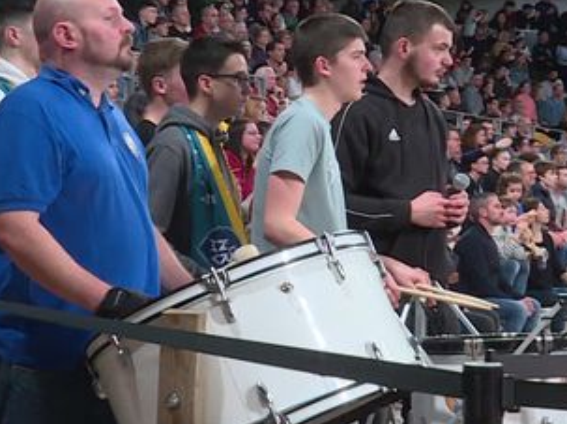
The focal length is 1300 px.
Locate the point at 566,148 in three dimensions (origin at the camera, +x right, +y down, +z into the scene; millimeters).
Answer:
(4146, -939, 19288)

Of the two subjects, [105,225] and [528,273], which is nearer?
[105,225]

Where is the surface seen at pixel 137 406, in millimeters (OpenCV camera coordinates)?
(-297, 396, 2638)

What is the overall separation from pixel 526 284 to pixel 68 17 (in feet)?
29.5

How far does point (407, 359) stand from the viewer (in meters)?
2.97

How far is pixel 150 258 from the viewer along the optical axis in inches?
114

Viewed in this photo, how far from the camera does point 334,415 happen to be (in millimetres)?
2683

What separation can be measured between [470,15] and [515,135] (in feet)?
22.0

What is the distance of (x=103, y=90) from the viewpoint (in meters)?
2.93

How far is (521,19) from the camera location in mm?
25451

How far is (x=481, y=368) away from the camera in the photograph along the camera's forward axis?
200 cm

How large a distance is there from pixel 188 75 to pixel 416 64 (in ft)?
2.61

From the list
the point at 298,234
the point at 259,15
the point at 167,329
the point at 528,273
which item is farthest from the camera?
the point at 259,15

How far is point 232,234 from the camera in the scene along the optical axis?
417 cm

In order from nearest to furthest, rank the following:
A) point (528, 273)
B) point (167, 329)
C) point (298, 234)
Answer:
point (167, 329)
point (298, 234)
point (528, 273)

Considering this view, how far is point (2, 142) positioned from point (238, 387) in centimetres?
71

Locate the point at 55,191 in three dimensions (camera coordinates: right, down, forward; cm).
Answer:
(-48, -4, 268)

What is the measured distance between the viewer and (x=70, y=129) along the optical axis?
2.74m

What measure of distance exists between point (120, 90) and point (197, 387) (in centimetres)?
842

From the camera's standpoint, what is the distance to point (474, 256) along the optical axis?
9598 mm

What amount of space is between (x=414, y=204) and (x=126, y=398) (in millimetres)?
1502

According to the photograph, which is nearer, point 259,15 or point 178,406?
point 178,406

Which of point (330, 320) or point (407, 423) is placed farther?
point (407, 423)
